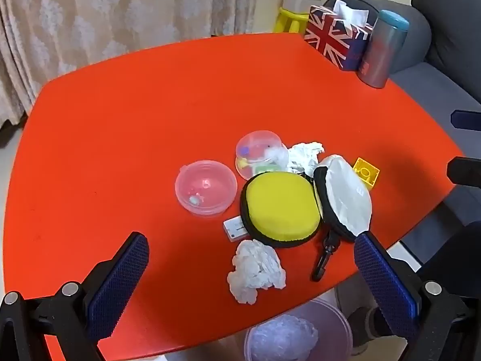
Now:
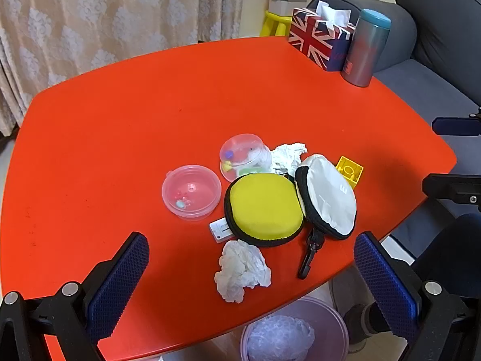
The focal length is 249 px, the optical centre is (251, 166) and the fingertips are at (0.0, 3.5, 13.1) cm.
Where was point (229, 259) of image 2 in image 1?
[243, 259]
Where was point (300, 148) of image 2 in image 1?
[317, 148]
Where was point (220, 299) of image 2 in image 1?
[233, 300]
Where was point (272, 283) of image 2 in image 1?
[286, 285]
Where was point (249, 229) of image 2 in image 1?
[265, 229]
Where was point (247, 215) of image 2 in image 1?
[263, 214]
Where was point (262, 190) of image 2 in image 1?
[279, 189]
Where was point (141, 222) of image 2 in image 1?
[151, 217]
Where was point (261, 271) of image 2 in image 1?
[276, 272]
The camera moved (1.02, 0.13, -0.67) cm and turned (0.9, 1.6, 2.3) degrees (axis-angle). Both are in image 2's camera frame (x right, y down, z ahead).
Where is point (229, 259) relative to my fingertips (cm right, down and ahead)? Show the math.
Match in image 1: (243, 259)
Lens distortion: too large to triangulate
Depth by eye ~ 20.1 cm
Right of the camera ~ -1.9 cm
Down from the camera ~ 7.9 cm
Offset = (right, down, depth) - fingertips = (-1.9, 7.9, 20.1) - (0.0, 3.5, 13.1) = (-1.9, 4.4, 7.0) cm
Between the fingers? no
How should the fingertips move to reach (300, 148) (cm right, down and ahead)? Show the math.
Match in image 1: (317, 148)
Lens distortion: small
Without the rotation = (317, 148) rotated by (-0.9, -1.6, -2.3) degrees = (309, 150)
Parallax in x = 309 - 300 = 9 px, too small to triangulate
Depth by eye ~ 29.2 cm
Right of the camera = (x - centre x) * depth / focal length = (300 - 251) * 29.2 / 249 = 5.7 cm
Down from the camera = (y - centre y) * depth / focal length = (148 - 166) * 29.2 / 249 = -2.1 cm
Offset = (right, down, depth) - fingertips = (5.7, -2.1, 29.2) - (0.0, 3.5, 13.1) = (5.7, -5.6, 16.1) cm
Between the fingers? no
